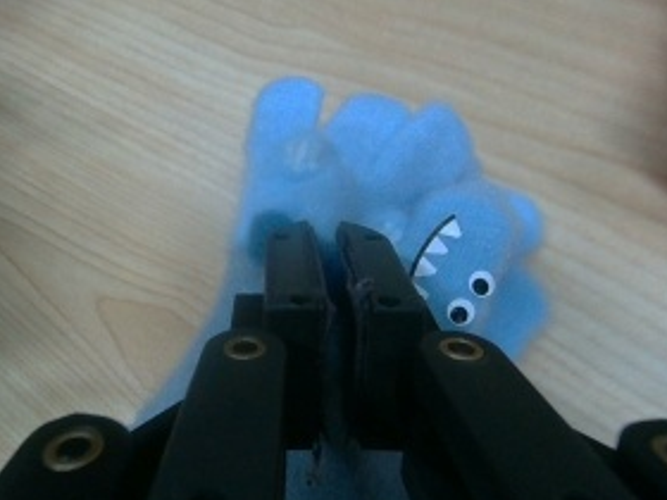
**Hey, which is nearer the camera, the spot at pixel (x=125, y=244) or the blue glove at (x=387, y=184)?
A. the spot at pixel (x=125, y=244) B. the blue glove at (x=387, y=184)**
B. the blue glove at (x=387, y=184)

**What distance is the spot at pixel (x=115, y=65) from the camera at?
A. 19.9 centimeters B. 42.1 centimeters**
A. 19.9 centimeters

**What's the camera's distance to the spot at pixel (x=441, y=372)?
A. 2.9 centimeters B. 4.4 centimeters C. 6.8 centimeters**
C. 6.8 centimeters

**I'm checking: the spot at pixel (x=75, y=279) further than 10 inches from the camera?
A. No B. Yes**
A. No

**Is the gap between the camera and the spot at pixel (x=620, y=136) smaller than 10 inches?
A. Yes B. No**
A. Yes

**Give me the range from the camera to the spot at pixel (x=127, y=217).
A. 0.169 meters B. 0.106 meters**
A. 0.169 meters

